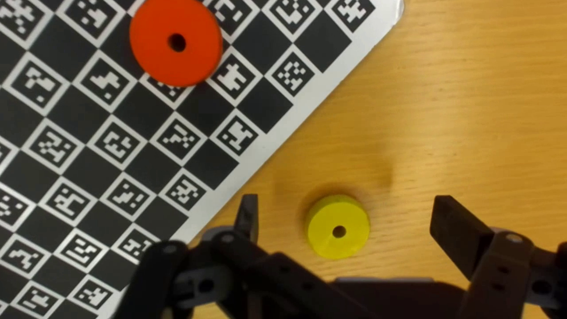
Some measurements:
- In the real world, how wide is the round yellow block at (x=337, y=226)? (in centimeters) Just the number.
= 3.5
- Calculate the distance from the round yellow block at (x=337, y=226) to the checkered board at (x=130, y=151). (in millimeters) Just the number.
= 115
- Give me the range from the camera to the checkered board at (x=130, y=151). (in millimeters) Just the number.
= 156
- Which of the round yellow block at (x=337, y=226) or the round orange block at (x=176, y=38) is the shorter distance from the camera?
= round orange block
